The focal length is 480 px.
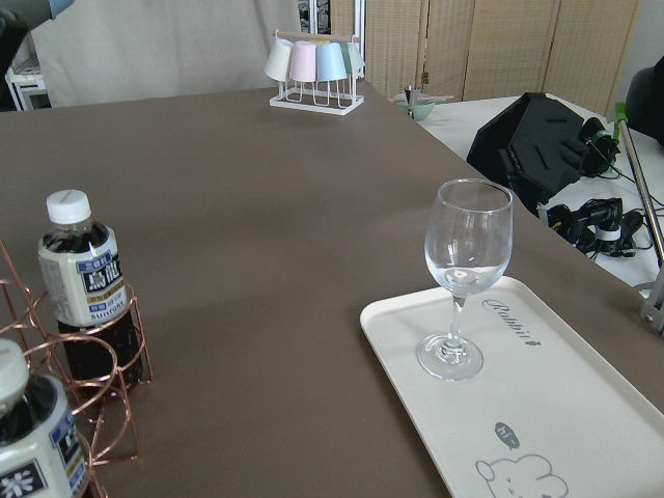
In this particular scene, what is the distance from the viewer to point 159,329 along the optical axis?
572 millimetres

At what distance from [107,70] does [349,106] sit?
114.1 cm

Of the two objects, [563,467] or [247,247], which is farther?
[247,247]

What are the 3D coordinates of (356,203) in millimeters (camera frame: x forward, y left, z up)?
(825, -40, 75)

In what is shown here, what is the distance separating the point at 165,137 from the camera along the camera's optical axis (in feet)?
3.68

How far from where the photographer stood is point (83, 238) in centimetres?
39.2

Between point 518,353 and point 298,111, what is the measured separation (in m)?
0.92

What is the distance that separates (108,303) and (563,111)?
0.96 meters

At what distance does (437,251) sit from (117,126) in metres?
1.04

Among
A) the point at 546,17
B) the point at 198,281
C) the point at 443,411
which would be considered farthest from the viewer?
the point at 546,17

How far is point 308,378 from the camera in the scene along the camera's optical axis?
0.50 metres

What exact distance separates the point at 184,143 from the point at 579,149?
0.84 meters

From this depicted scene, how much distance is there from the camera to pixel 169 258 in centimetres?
69.8

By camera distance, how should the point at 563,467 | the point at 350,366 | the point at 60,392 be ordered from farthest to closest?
the point at 350,366, the point at 563,467, the point at 60,392

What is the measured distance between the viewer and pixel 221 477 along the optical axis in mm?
413

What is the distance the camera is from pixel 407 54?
6.295 feet

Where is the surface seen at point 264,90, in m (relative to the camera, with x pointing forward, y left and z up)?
(1.437, 0.207, 0.469)

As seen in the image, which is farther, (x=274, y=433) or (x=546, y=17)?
(x=546, y=17)

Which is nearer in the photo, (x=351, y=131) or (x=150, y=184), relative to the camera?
(x=150, y=184)

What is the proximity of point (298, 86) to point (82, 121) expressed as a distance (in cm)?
58.1

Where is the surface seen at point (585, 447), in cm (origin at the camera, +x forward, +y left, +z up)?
(42.8, -22.6, -17.9)

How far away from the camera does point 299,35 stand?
4.095 ft

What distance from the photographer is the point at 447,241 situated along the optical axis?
16.51 inches
